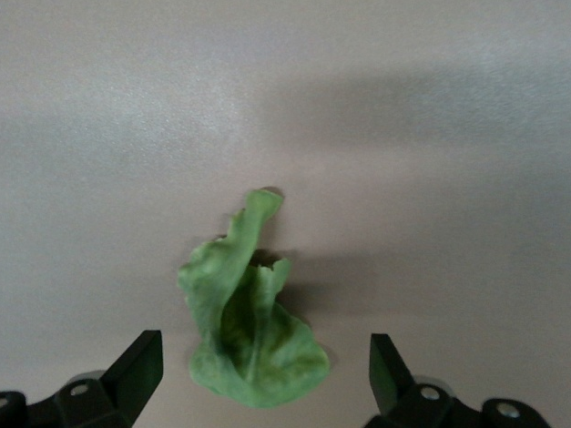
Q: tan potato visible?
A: No.
